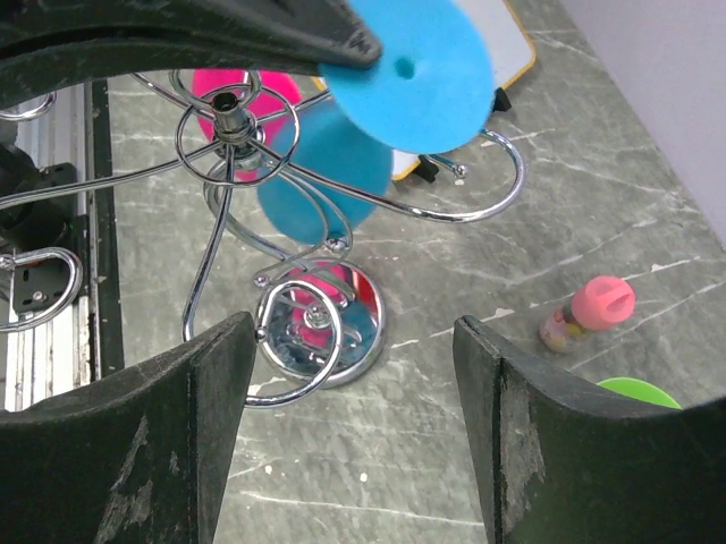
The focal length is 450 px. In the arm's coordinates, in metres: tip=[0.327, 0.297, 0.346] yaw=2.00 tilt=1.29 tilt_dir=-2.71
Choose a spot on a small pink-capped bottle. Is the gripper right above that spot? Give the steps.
Small pink-capped bottle: at (604, 303)
Spot straight below the gripper: (375, 416)
Error right in the image ≈ 0.189 m
Error up in the image ≈ 0.076 m
Image right, in the arm's axes = (cos(yaw), sin(yaw)) = (cos(2.00), sin(2.00)) = (-0.416, 0.909)
Image up, in the arm's axes = (-sin(yaw), cos(yaw)) = (-0.909, -0.416)
Move = error right × image right + error up × image up = 0.189 × (-0.416, 0.909) + 0.076 × (-0.909, -0.416) = (-0.148, 0.140) m
Goal = tip + move = (0.327, 0.297) + (-0.148, 0.140) = (0.179, 0.437) m
Distance to move = √((-0.148)² + 0.140²) = 0.204 m
Lined up (within 0.02 m)? 0.204 ≥ 0.02, so no
